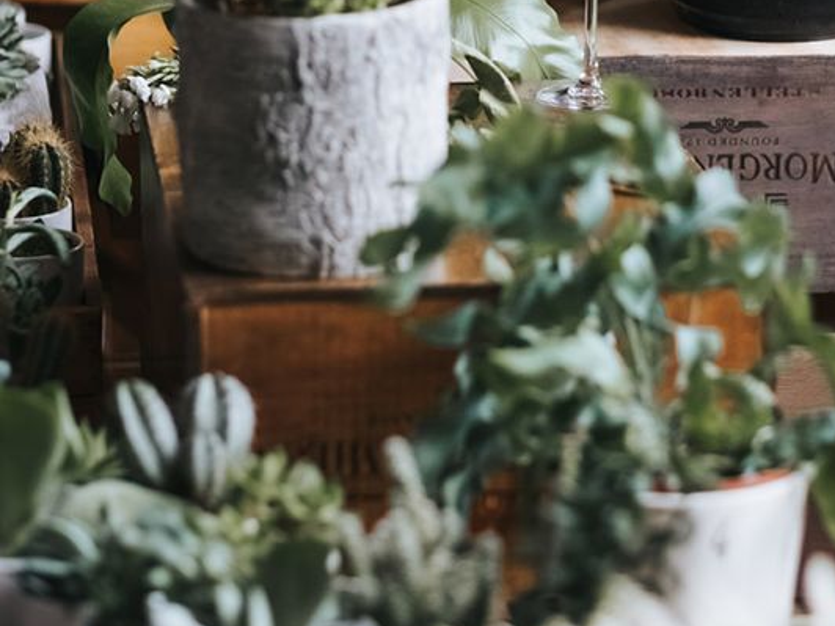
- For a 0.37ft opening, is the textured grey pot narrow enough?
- no
